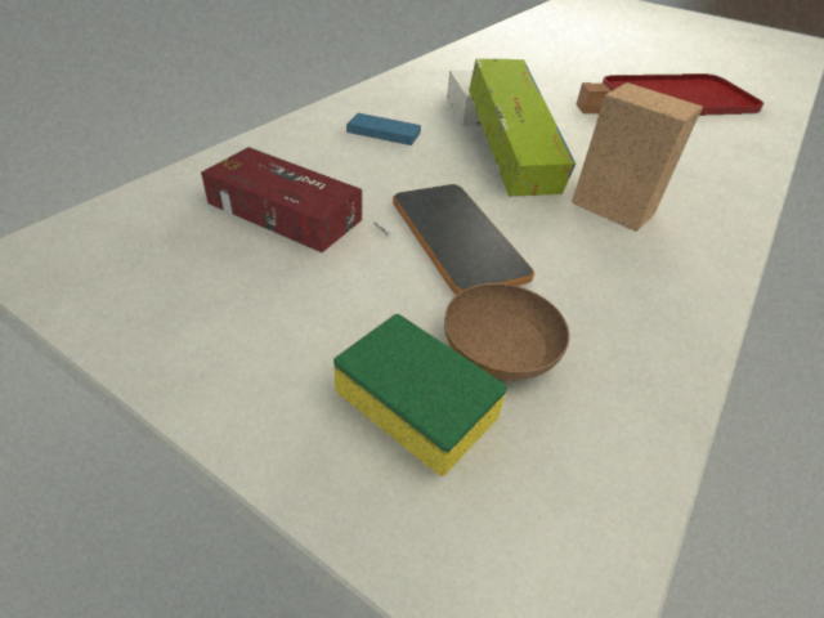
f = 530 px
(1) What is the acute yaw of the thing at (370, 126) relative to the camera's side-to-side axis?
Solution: ~17 degrees
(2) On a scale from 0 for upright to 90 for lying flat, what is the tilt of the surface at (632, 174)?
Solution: ~0 degrees
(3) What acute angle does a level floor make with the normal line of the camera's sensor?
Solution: ~43 degrees
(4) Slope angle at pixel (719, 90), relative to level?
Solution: ~2 degrees
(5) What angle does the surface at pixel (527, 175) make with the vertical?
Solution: ~13 degrees
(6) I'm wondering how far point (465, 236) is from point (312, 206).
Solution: ~134 mm
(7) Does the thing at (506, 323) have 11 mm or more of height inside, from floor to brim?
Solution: yes
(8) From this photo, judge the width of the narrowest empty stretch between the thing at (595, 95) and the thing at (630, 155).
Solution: ~197 mm
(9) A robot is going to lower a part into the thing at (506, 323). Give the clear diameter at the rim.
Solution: ~84 mm
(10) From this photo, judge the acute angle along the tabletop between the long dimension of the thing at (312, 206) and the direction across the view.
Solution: ~30 degrees
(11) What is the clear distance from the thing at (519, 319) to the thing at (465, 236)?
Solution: ~14 mm
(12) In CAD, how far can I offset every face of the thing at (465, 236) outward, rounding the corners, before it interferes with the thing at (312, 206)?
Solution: ~36 mm
